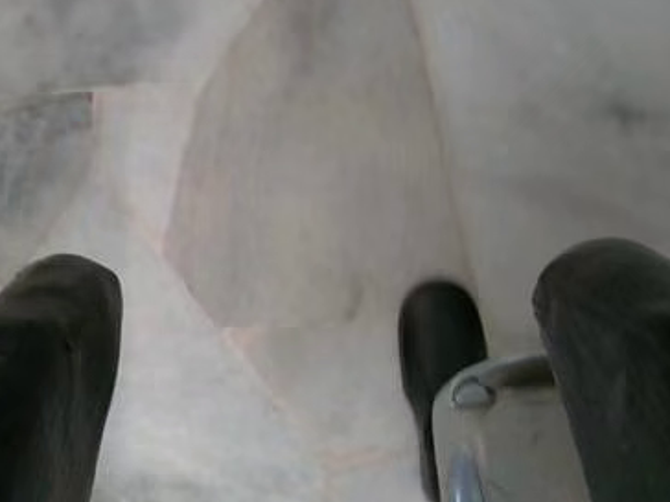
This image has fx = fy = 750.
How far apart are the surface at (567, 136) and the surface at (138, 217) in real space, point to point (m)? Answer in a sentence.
The actual distance between the surface at (567, 136) and the surface at (138, 217) is close to 0.363m.
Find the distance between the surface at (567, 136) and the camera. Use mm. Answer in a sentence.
The estimated depth of the surface at (567, 136) from the camera is 620mm.
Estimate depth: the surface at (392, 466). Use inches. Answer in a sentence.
The depth of the surface at (392, 466) is 25.1in.
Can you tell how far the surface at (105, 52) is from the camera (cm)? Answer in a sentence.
The surface at (105, 52) appears at a camera distance of 63.7cm.
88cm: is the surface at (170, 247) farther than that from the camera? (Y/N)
N
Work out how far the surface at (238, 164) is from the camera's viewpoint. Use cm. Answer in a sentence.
In this image, the depth of the surface at (238, 164) is roughly 63.3cm.
